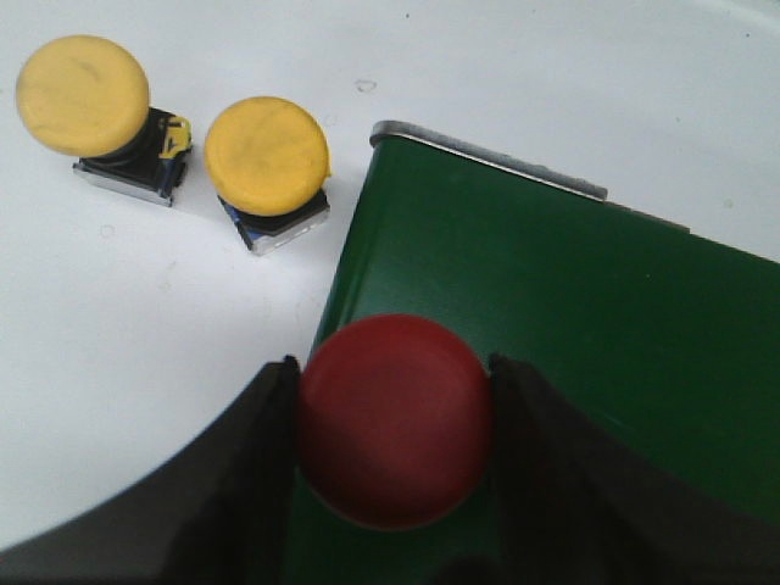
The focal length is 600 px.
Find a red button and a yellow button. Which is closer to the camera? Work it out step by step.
Red button: pixel (396, 405), depth ≈ 11.4 cm
Yellow button: pixel (82, 88), depth ≈ 18.2 cm
Depths: 11.4 < 18.2
Closer: red button
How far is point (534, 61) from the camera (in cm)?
28.6
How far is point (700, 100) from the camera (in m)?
0.295
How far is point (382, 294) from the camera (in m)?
0.189
